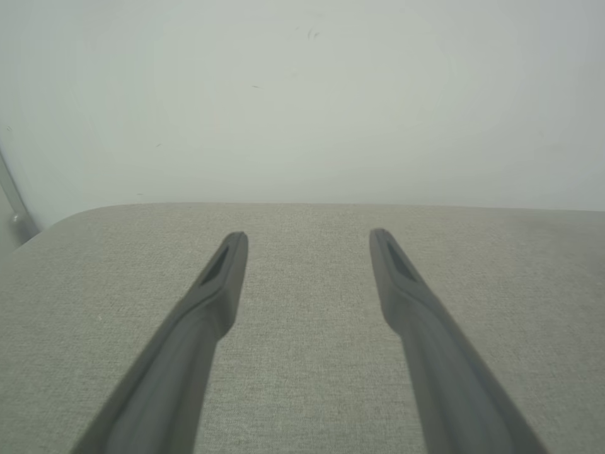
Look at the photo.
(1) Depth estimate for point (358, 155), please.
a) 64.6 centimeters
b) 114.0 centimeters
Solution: a)
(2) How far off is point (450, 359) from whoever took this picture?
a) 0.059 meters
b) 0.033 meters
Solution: a)
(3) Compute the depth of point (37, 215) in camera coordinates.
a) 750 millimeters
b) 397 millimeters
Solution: a)
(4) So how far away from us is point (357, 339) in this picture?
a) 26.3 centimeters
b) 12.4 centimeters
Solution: a)
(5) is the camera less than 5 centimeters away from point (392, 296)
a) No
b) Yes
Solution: a)
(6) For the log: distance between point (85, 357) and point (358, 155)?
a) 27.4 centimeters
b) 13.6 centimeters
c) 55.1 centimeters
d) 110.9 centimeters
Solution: c)
